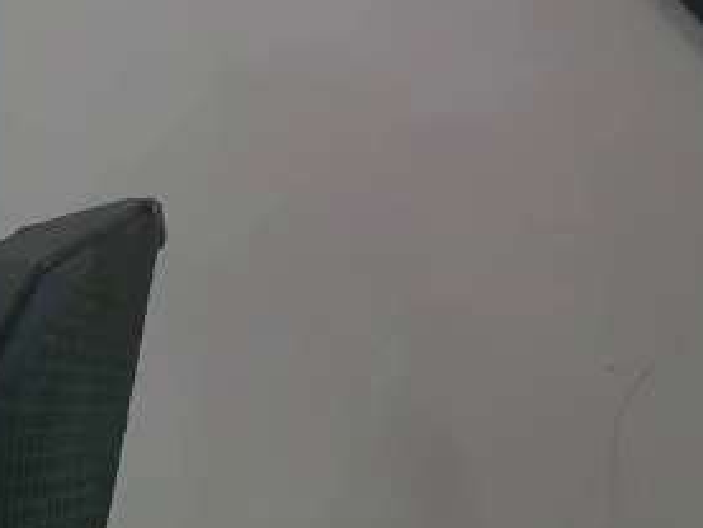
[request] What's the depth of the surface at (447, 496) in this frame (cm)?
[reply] ~12.7 cm.
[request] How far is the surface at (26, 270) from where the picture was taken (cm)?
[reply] ~7.6 cm.
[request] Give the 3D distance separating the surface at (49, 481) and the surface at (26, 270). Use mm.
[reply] ~15 mm.
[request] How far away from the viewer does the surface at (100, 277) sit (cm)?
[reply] ~8.6 cm.
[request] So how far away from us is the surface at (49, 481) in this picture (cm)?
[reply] ~7.6 cm.
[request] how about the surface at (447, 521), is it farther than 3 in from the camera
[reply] Yep.
